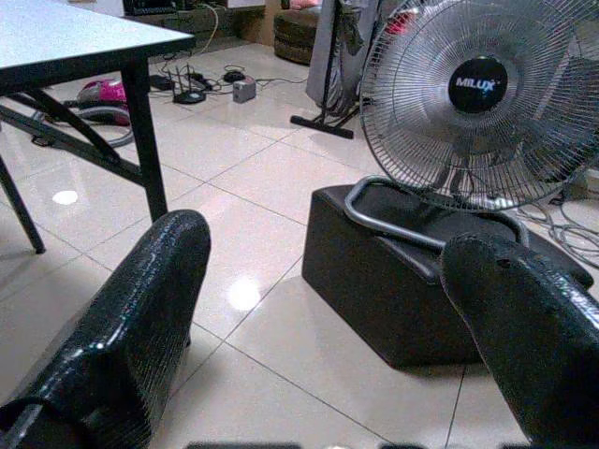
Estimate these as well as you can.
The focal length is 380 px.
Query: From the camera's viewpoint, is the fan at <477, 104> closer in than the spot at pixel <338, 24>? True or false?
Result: true
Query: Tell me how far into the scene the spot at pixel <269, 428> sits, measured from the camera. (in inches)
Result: around 31.2 in
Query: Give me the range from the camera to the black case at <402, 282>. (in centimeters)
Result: around 80.0 cm
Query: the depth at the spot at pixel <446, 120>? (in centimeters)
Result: around 70.7 cm
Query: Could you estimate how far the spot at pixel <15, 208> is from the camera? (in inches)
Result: around 38.7 in
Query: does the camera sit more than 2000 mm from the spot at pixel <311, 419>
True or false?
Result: false
